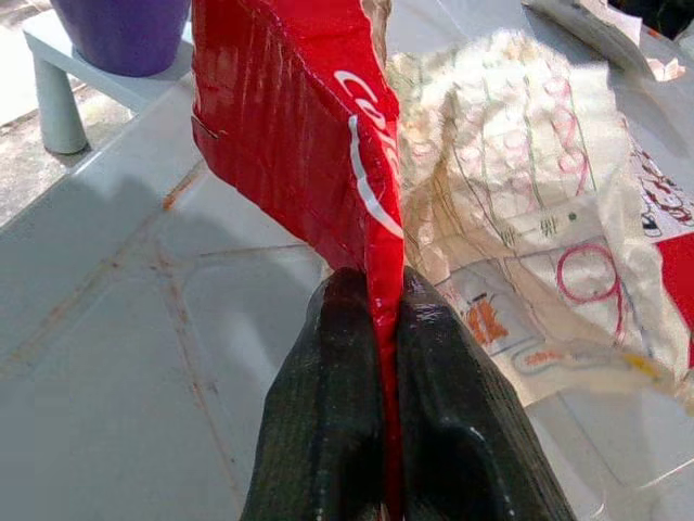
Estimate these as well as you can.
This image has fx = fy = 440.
Between the point at (x=20, y=74) and the point at (x=354, y=291), the one closer to the camera is the point at (x=354, y=291).
A string stretched from the point at (x=20, y=74) to the point at (x=281, y=87) would measure 44 inches.
The camera's distance to the point at (x=325, y=85) comes out to 3 inches.
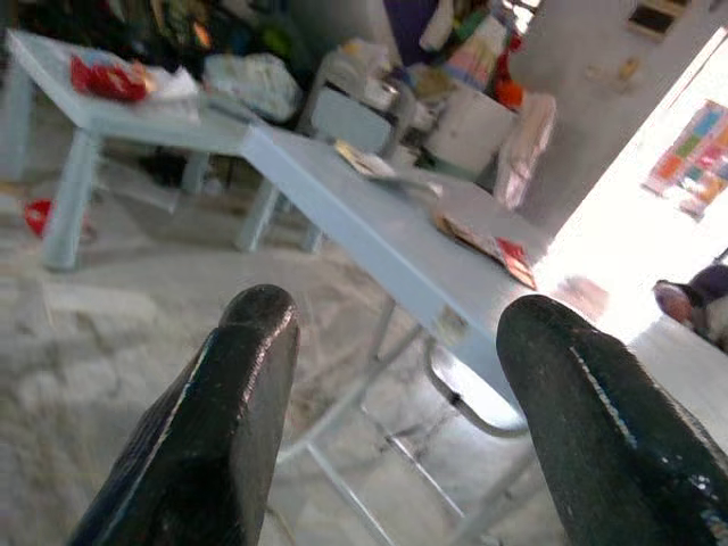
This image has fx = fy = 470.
Between the point at (x=108, y=337) and the point at (x=344, y=400), the one closer to the camera is the point at (x=344, y=400).
A string stretched from the point at (x=108, y=337) to the point at (x=59, y=97) would measure 23 inches.
The camera's distance to the point at (x=59, y=97) comes out to 43 inches.
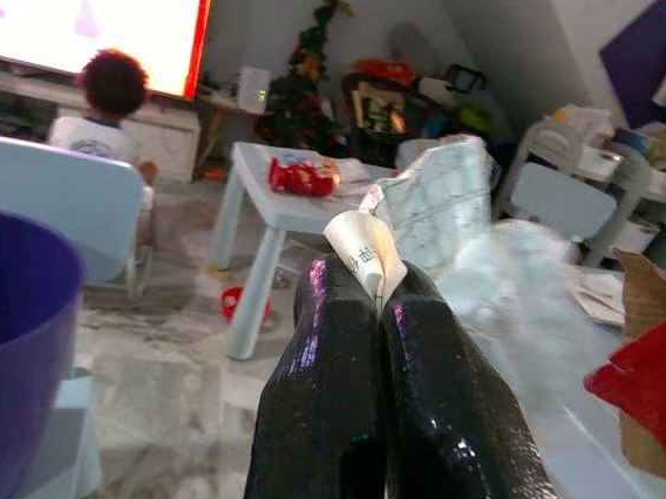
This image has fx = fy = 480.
Between the point at (x=298, y=192) and the point at (x=147, y=467), the one closer to the camera is the point at (x=147, y=467).
A string stretched from the point at (x=252, y=159) to the point at (x=529, y=241) would measure 50 inches.
The camera's distance to the point at (x=265, y=318) comes out to 58 inches.
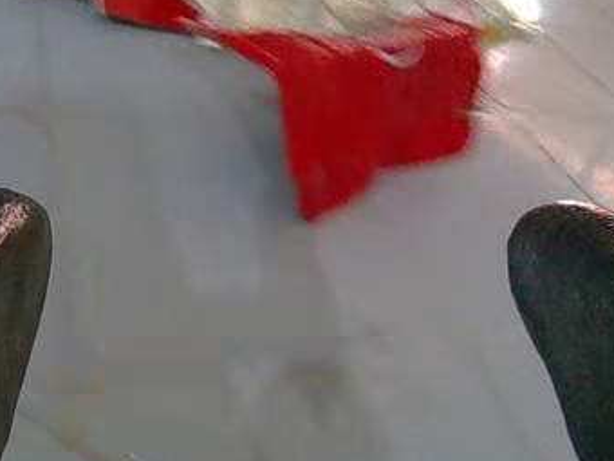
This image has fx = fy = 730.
Between the point at (x=98, y=431) and the point at (x=325, y=154), the one closer to the camera is the point at (x=98, y=431).
A string stretched from the point at (x=199, y=129) to the point at (x=273, y=174) would measure 1 inch.
The camera's distance to the point at (x=112, y=87) comes out to 9 inches.
